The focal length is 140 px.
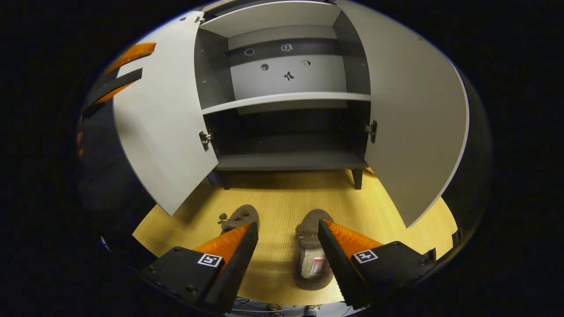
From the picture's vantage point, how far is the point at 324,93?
0.892ft

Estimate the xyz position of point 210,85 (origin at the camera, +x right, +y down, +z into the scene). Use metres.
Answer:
(-0.254, -0.304, 0.373)

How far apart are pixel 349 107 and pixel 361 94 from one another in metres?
0.23

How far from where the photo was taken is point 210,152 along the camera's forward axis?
39.5 cm

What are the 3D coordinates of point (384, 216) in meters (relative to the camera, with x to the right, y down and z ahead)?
(0.281, 0.170, 0.285)

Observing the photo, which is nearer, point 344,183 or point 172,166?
point 172,166

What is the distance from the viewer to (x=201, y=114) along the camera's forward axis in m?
0.34

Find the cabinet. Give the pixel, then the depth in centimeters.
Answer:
(286, 127), 62.1 centimeters

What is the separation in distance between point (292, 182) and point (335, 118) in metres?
0.37

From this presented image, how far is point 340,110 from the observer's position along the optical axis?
535 millimetres

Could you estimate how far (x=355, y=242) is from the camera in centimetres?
8.6

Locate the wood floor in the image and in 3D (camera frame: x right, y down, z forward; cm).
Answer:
[393, 213], at (31.5, 16.6, 28.3)

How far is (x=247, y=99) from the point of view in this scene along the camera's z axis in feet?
1.01

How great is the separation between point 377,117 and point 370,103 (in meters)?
0.06

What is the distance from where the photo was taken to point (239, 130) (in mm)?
602

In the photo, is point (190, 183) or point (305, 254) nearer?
point (305, 254)

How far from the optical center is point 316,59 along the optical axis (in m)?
0.42

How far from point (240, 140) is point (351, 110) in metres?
0.48

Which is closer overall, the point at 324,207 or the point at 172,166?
the point at 172,166
